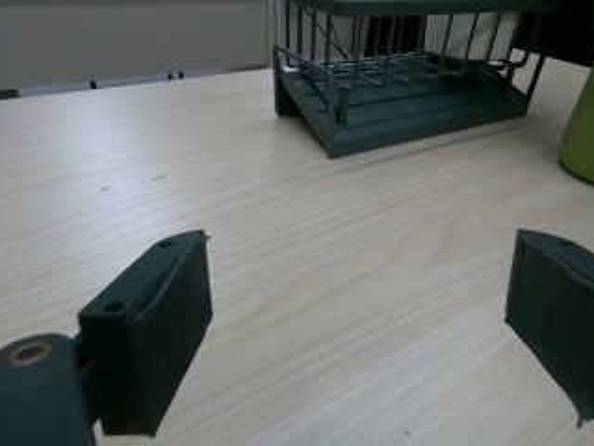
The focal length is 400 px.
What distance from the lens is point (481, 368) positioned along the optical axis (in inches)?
6.00

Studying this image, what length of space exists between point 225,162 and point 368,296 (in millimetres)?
155

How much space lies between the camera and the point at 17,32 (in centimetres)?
128.0

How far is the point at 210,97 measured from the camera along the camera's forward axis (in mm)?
403

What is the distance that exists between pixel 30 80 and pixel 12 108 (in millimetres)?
1241

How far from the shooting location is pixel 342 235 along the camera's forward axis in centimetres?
22.2

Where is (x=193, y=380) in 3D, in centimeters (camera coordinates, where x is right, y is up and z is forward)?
(-3.7, -5.8, 15.1)

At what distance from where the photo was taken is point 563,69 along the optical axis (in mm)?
552

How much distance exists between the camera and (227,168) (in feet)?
0.93

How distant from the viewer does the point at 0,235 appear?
220 millimetres

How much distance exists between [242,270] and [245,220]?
43mm

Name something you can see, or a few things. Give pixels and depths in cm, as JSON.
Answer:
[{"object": "basket", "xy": [398, 103], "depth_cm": 33.5}]

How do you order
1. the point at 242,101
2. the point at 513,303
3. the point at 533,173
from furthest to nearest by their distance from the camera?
the point at 242,101 > the point at 533,173 > the point at 513,303

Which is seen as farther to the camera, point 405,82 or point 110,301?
point 405,82

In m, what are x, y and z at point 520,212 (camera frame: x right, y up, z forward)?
(0.141, 0.006, 0.243)

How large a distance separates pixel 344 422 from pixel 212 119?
0.28m

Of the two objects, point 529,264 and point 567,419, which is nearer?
point 529,264

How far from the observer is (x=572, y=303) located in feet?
0.24
